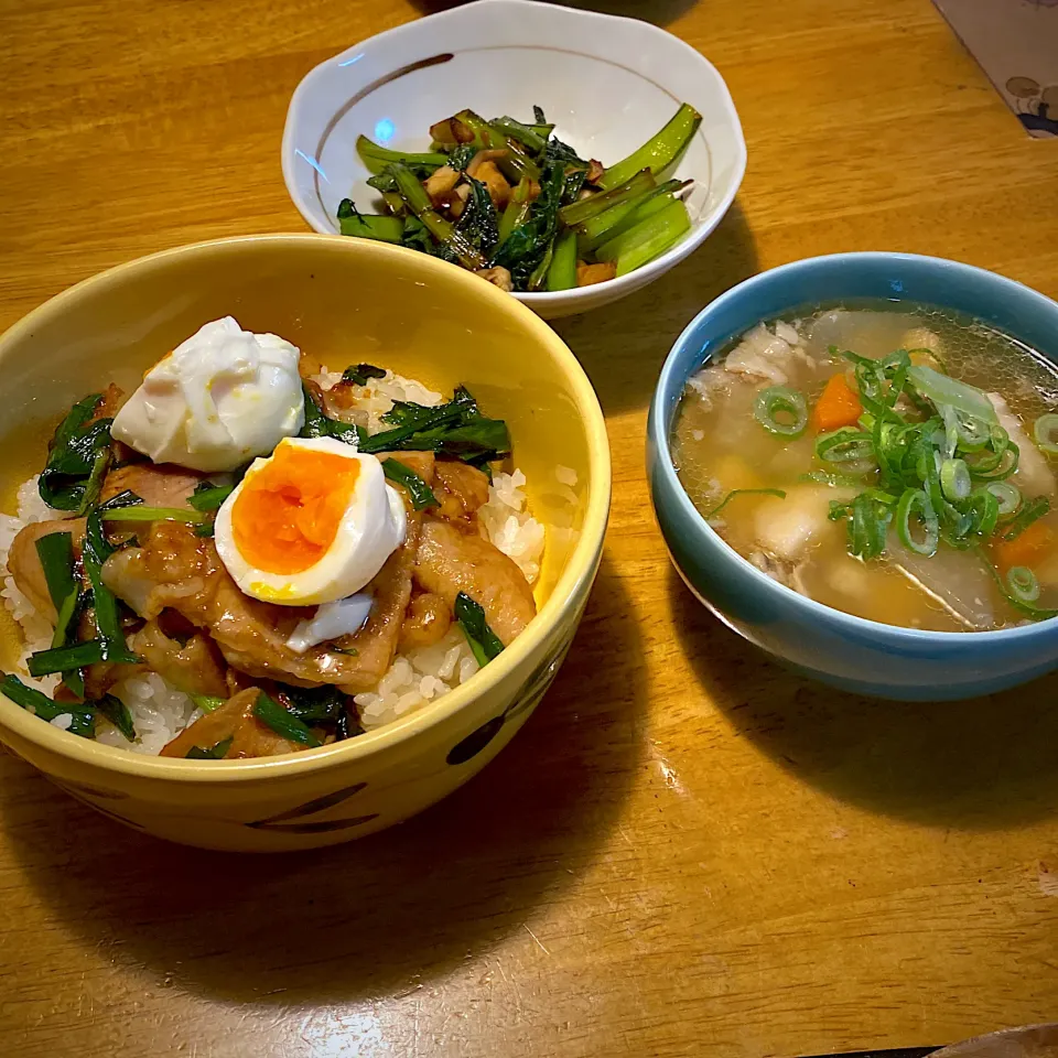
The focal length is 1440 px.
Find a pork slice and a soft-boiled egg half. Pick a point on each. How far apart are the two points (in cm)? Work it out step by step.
Pork slice: pixel (234, 730), depth ≈ 37.1 cm
Soft-boiled egg half: pixel (309, 524), depth ≈ 37.7 cm
Difference in the image plane ≈ 5.6 cm
Depth difference = 37.7 - 37.1 = 0.6 cm
Total distance = √(difference in the image plane² + depth difference²) = √(5.6² + 0.6²) = 5.6 cm
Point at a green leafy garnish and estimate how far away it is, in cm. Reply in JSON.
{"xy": [104, 593], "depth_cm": 38.8}
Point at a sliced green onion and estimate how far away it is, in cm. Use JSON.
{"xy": [154, 515], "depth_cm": 39.5}
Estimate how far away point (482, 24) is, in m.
0.58
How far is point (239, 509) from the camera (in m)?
0.38
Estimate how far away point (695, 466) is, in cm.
44.0
